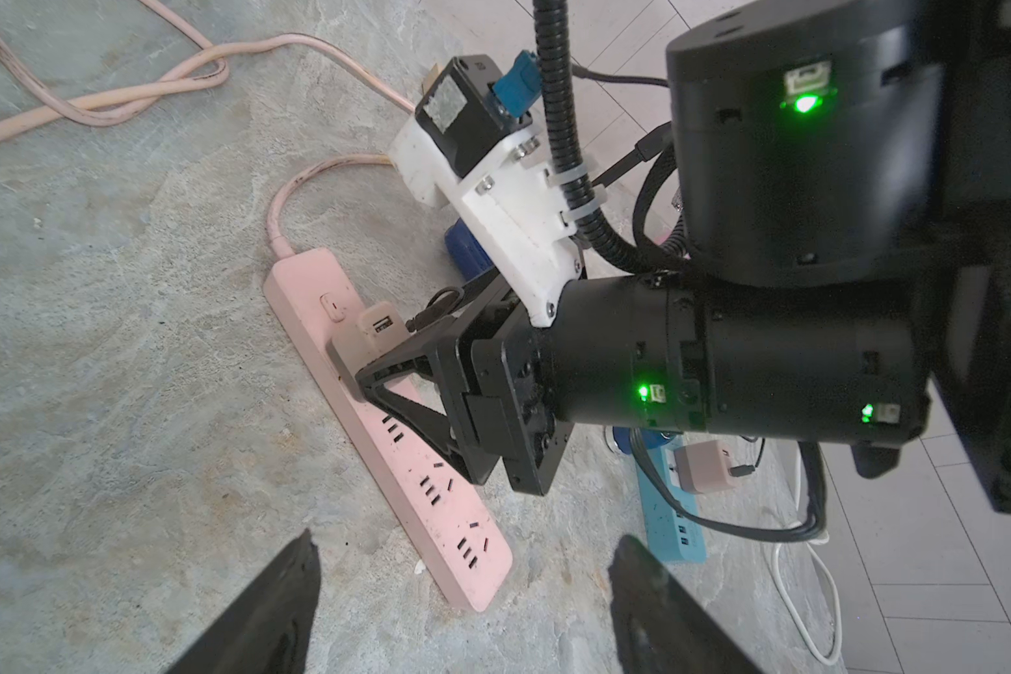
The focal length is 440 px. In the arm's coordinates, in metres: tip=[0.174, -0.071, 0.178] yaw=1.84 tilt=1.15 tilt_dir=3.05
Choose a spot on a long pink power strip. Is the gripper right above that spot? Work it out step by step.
Long pink power strip: pixel (433, 499)
Spot straight below the gripper: (247, 574)
Error right in the image ~ 0.102 m
Error up in the image ~ 0.040 m
Image right, in the arm's axes = (cos(yaw), sin(yaw)) = (cos(1.84), sin(1.84)) = (-0.266, 0.964)
Image up, in the arm's axes = (-sin(yaw), cos(yaw)) = (-0.964, -0.266)
Move = error right * image right + error up * image up = 0.102 * (-0.266, 0.964) + 0.040 * (-0.964, -0.266) = (-0.066, 0.088) m
Target = tip + move = (0.174, -0.071) + (-0.066, 0.088) = (0.108, 0.017) m
Length of the move = sqrt((-0.066)**2 + 0.088**2) = 0.110 m
Lined up (within 0.02 m)? 0.110 >= 0.02, so no
